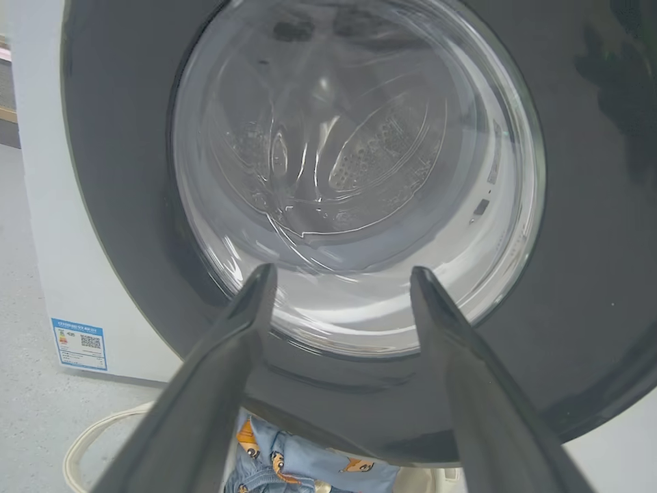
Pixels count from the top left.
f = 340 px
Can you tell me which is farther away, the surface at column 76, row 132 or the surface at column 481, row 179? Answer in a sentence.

That would be the surface at column 481, row 179.

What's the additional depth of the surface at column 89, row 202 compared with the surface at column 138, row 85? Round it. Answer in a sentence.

Depth difference is 6 centimetres.

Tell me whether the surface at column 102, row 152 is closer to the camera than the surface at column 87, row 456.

Yes.

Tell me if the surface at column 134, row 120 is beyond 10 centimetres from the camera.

Yes.

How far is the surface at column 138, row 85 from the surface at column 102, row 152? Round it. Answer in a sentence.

They're about 7 centimetres apart.

